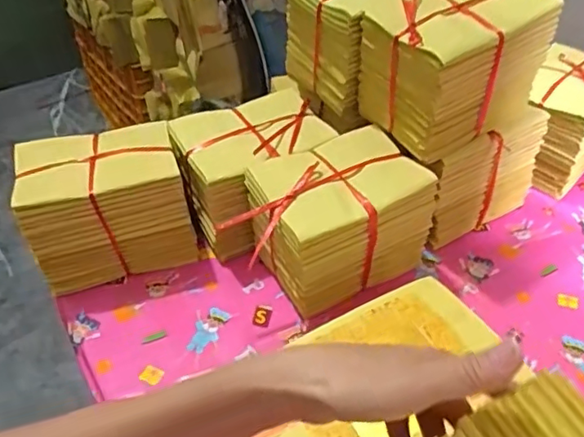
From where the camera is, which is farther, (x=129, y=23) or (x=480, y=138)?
(x=129, y=23)

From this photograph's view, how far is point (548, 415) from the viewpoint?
0.966ft

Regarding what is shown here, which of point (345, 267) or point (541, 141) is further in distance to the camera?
point (541, 141)

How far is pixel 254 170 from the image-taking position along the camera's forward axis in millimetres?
592

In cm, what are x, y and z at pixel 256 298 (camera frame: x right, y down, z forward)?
(-3.9, 9.0, 63.9)

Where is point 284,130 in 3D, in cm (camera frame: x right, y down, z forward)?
(-0.8, -10.0, 64.4)

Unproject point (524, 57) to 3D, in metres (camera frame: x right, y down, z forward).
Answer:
(0.235, -0.163, 0.563)

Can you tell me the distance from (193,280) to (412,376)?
0.410 metres

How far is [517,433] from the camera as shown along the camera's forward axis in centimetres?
28.9

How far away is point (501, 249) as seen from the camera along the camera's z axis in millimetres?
679

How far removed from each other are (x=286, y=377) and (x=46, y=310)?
1453 millimetres

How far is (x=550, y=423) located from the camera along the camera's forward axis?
29.1 cm

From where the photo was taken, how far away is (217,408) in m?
0.296

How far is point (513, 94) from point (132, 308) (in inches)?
18.47

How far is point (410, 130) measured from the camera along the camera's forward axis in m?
0.583

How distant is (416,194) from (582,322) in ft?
0.770

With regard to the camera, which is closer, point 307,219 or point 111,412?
point 111,412

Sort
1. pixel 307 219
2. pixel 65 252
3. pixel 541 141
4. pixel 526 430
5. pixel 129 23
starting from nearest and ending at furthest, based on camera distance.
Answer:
pixel 526 430 → pixel 307 219 → pixel 65 252 → pixel 541 141 → pixel 129 23

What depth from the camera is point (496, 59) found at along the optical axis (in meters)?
0.540

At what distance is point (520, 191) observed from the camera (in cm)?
69.8

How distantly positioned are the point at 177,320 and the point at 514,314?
0.365m

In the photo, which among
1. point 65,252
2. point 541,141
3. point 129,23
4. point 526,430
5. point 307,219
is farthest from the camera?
point 129,23

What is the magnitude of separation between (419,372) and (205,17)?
129.7 centimetres
